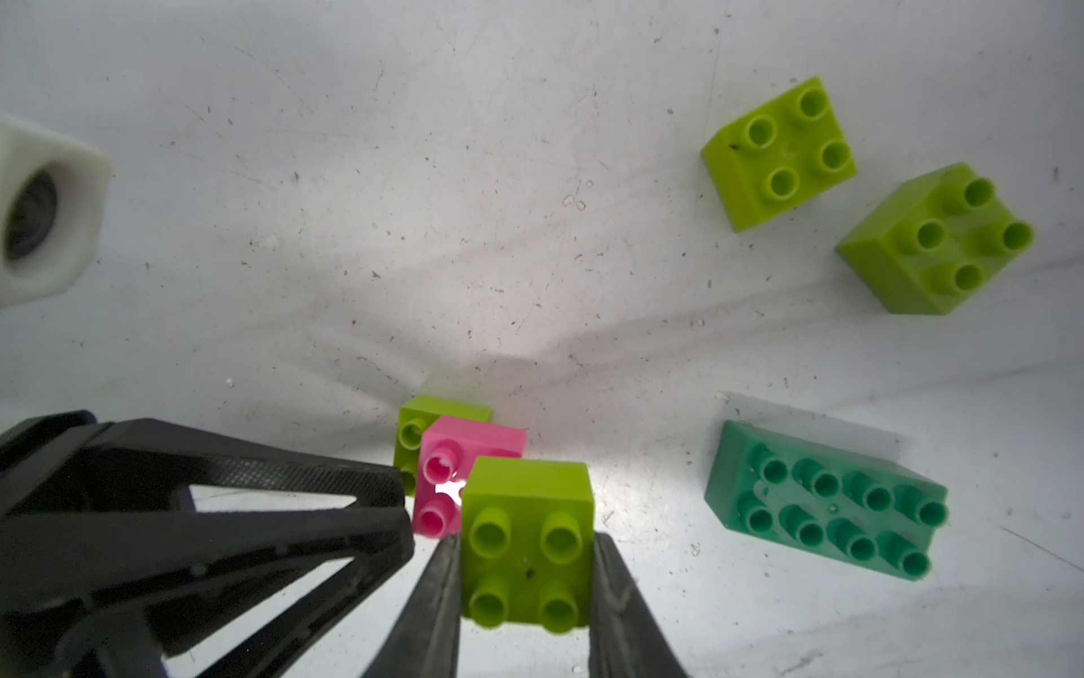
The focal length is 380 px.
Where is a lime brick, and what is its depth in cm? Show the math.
Location: (528, 502)
Opposite edges: (463, 541), (593, 548)
Apparent size = sqrt((593 - 463)^2 + (548 - 541)^2) = 130 px
Actual size ≈ 3.0 cm
Distance from the camera = focal length * actual size / apparent size = 380 * 3.0 / 130 = 8.8 cm
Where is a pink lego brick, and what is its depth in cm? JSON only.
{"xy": [457, 441], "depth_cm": 11.7}
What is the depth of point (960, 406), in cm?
13.5
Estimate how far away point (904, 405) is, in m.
0.137
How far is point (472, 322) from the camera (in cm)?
15.1
